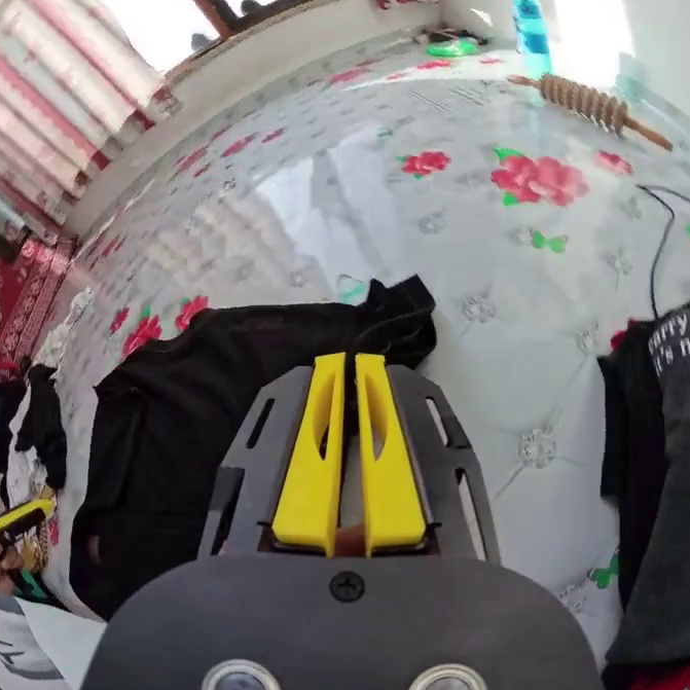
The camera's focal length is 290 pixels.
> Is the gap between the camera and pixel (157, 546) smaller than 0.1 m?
Nope.
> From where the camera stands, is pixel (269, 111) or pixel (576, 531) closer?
Pixel (576, 531).
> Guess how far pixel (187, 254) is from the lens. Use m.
0.617 m.
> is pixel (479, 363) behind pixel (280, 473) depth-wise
Yep.
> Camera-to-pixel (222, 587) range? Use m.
0.039 m.
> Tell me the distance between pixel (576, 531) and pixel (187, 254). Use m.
0.820 m.
